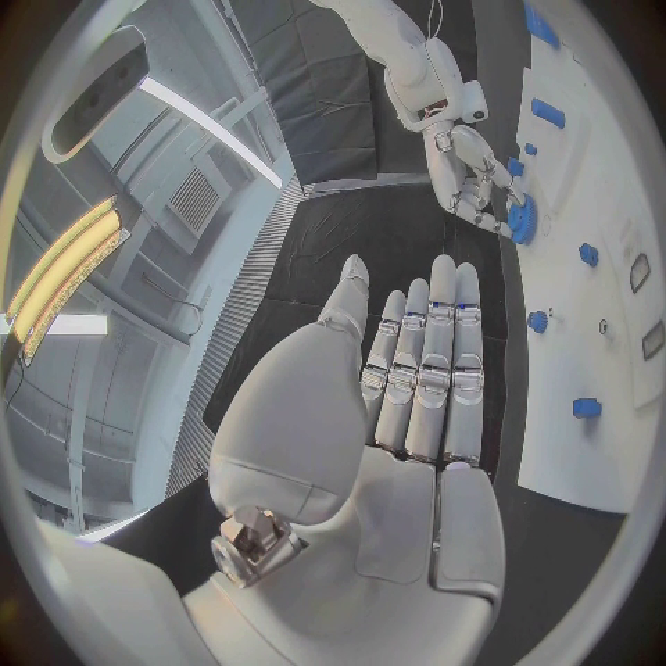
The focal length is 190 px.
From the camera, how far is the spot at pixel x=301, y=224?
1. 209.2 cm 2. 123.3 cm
2. 123.3 cm
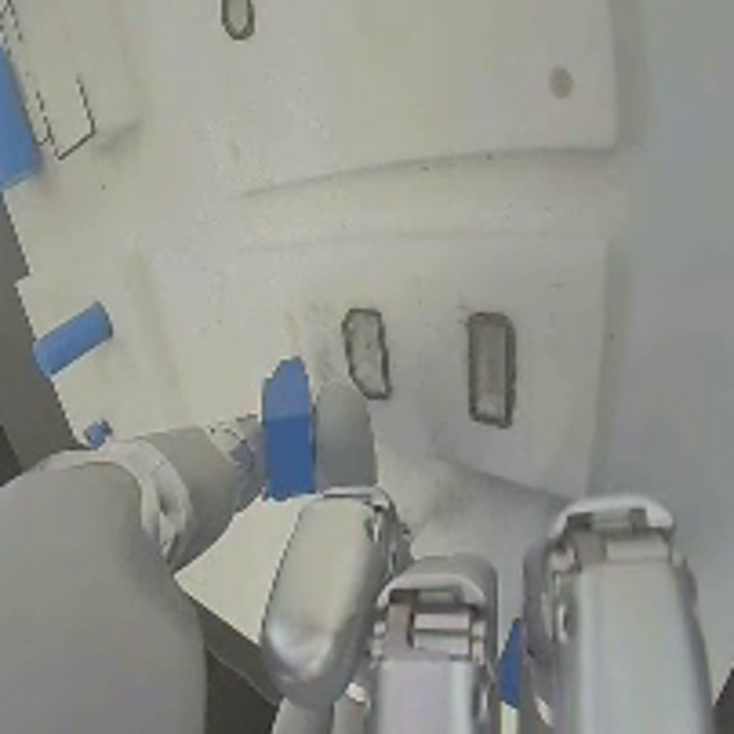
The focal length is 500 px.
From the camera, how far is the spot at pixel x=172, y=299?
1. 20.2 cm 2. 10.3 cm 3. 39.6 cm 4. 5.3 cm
1. 20.2 cm
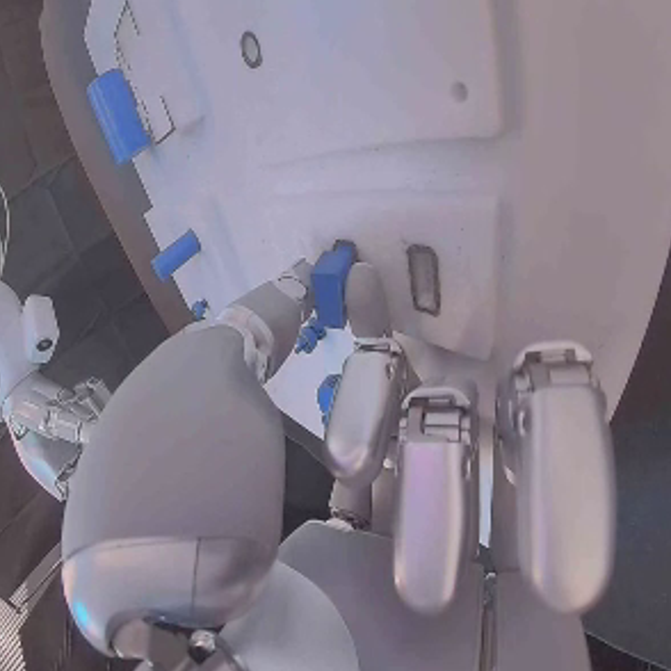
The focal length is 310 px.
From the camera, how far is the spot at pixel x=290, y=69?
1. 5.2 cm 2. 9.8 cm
2. 9.8 cm
